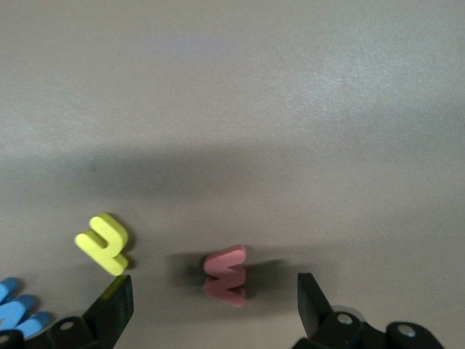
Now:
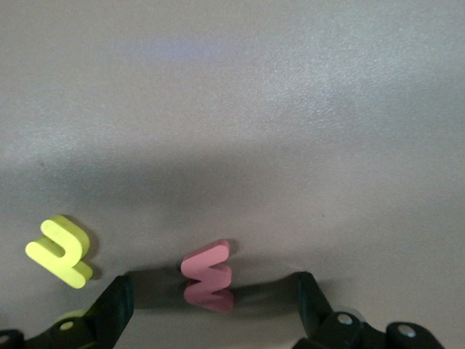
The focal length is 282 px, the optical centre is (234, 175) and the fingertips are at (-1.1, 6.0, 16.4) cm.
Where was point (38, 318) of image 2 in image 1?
[79, 298]
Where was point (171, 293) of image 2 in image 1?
[193, 285]
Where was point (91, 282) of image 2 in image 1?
[126, 271]
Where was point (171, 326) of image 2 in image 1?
[190, 314]
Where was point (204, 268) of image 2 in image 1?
[223, 268]
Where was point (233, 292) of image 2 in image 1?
[246, 289]
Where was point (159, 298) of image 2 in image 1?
[183, 288]
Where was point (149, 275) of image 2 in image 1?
[176, 268]
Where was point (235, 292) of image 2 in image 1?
[247, 288]
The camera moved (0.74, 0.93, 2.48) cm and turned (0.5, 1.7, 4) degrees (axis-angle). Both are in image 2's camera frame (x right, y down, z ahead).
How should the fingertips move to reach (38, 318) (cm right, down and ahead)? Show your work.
Same point in image 1: (79, 298)
Lens distortion: small
Corrected for the turn = (79, 298) rotated by (-0.5, -1.7, -4) degrees = (77, 314)
Disparity in x = 77 - 38 = 39 px
Pixels from centre = 77 - 234 = -157 px
Depth = (focal length * move right - pixels from centre * move ahead) / disparity = (282 * 0.74 - (-157) * 2.48) / 39 = (208.68 - (-389.36)) / 39 = 598.04 / 39 = 15.3 cm
Right of the camera ≈ -10.8 cm
Down from the camera ≈ 7.9 cm
Offset = (right, down, depth) - fingertips = (-10.8, 7.9, 15.3) - (-1.1, 6.0, 16.4) = (-9.7, 1.9, -1.1) cm
Would the fingertips close on that exact spot? no
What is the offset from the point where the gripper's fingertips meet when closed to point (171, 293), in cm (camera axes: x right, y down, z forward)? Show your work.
Same point in image 1: (193, 285)
Lens distortion: small
Corrected for the turn = (193, 285) rotated by (-0.5, -1.7, -4) degrees = (192, 291)
Disparity in x = 192 - 171 = 21 px
Pixels from centre = 192 - 234 = -42 px
Depth = (focal length * move right - pixels from centre * move ahead) / disparity = (282 * 0.74 - (-42) * 2.48) / 21 = (208.68 - (-104.16)) / 21 = 312.84 / 21 = 14.9 cm
Right of the camera = (x - centre x) * depth / focal length = (171 - 234) * 14.9 / 282 = -3.3 cm
Down from the camera = (y - centre y) * depth / focal length = (293 - 175) * 14.9 / 282 = 6.2 cm
Offset = (right, down, depth) - fingertips = (-3.3, 6.2, 14.9) - (-1.1, 6.0, 16.4) = (-2.2, 0.2, -1.5) cm
Would the fingertips close on that exact spot? maybe
